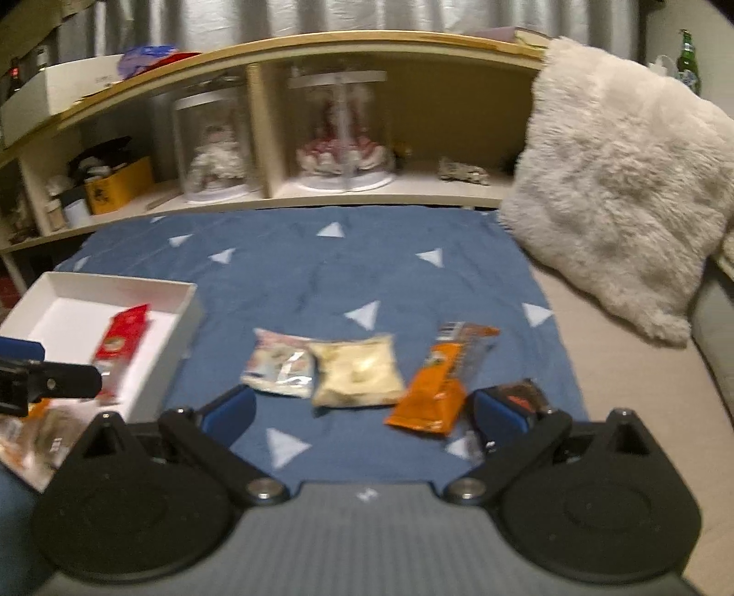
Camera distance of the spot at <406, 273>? Depth: 40.4 centimetres.
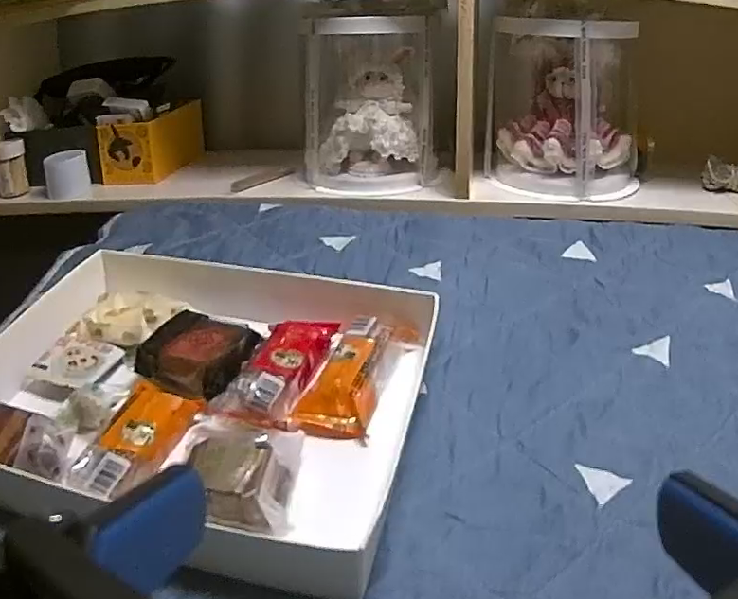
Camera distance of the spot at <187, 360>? Depth: 48.5 centimetres.
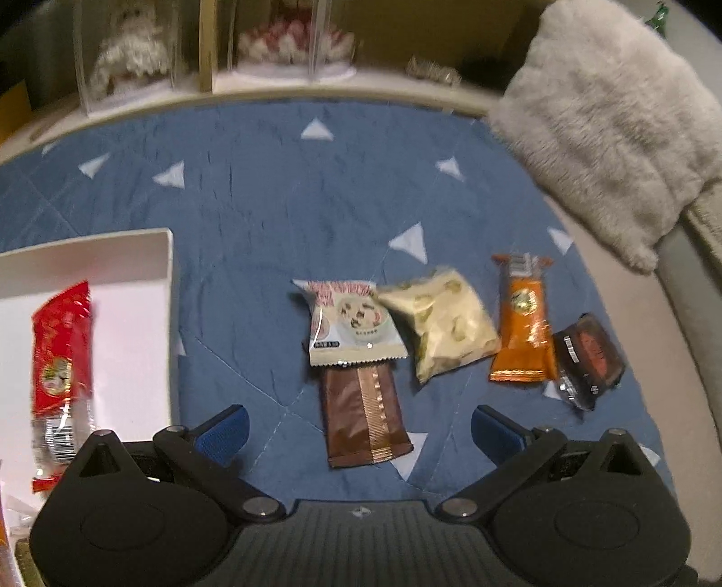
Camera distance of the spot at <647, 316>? Depth: 34.4 centimetres.
